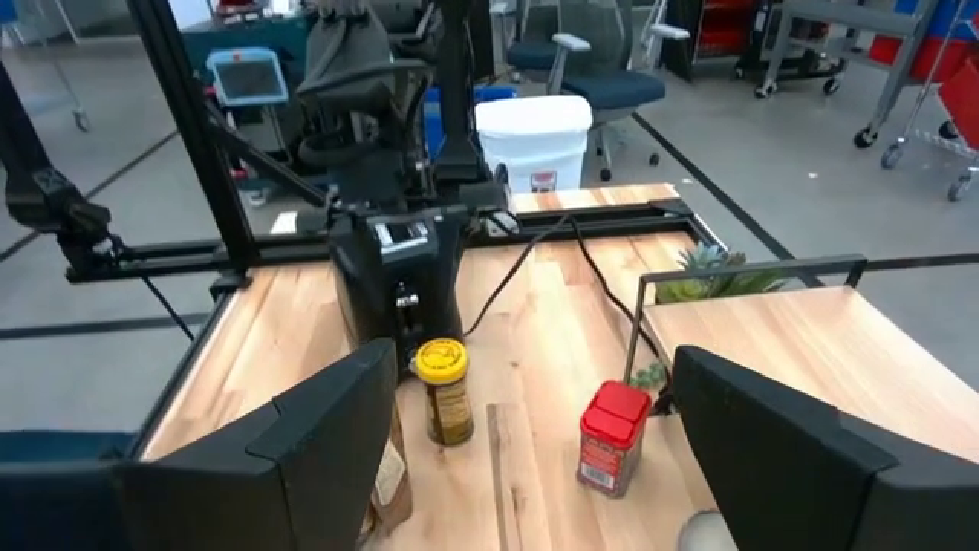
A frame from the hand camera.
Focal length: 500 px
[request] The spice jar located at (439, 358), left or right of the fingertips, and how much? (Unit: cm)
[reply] 5.9 cm left, roughly.
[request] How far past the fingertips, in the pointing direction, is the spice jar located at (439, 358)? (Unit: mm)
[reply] Roughly 304 mm ahead of the tips.
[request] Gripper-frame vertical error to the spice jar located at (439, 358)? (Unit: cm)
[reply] Move 17.3 cm down.
